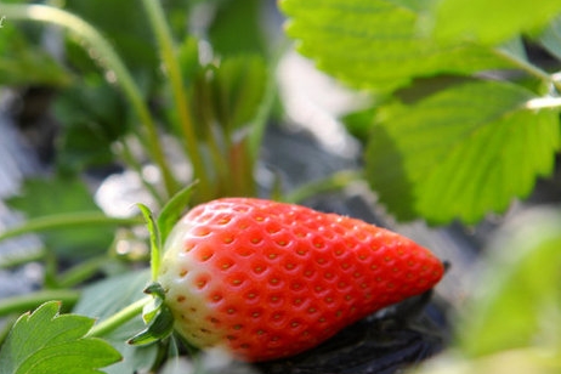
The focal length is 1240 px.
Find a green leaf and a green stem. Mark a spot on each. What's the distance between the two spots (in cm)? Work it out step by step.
Green leaf: at (460, 152), depth ~ 24.0 cm
Green stem: at (105, 62), depth ~ 27.9 cm
Gap across the image ~ 7.5 cm
Depth gap = 27.9 - 24.0 = 3.9 cm
Total distance = sqrt(gap across the image**2 + depth gap**2) = sqrt(7.5**2 + 3.9**2) = 8.5 cm
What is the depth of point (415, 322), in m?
0.232
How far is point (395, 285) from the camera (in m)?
0.216
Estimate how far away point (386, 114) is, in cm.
24.4
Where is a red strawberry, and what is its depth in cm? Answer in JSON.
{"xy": [282, 276], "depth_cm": 20.6}
